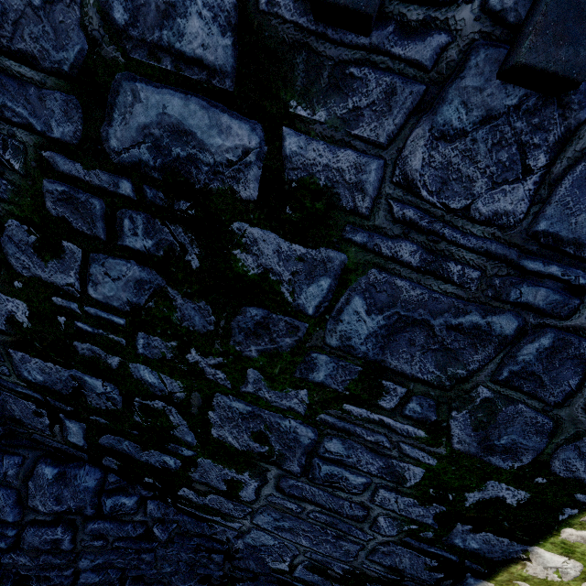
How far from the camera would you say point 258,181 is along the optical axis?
1.95m

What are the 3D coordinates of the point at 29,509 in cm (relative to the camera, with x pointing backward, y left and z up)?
(-367, 330, -271)

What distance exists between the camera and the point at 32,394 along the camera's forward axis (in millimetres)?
3393

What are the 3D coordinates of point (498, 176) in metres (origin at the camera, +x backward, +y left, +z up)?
(-1.69, -1.19, 0.67)

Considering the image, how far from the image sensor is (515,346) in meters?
2.09

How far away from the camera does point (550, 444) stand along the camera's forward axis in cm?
238

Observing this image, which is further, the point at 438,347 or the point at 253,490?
the point at 253,490

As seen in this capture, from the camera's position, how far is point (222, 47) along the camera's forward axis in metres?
1.68

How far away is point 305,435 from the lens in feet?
9.36

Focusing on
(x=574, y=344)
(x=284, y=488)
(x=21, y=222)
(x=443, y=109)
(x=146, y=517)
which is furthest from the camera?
(x=146, y=517)

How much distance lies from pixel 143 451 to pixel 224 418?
1329mm

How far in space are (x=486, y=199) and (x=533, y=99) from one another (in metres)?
0.51

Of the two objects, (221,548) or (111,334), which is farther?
(221,548)

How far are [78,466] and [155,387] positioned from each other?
200 cm

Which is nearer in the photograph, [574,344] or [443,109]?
[443,109]

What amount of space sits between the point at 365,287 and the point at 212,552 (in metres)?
4.43

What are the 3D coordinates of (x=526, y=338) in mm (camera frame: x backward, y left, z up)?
(-2055, -1634, -318)

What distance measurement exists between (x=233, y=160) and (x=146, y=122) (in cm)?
62

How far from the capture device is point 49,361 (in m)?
3.09

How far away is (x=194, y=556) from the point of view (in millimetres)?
4070

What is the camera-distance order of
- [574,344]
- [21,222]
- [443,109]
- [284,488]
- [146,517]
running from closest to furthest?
[443,109], [574,344], [21,222], [284,488], [146,517]

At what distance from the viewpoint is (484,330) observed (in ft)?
6.84

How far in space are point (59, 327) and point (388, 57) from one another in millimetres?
3458
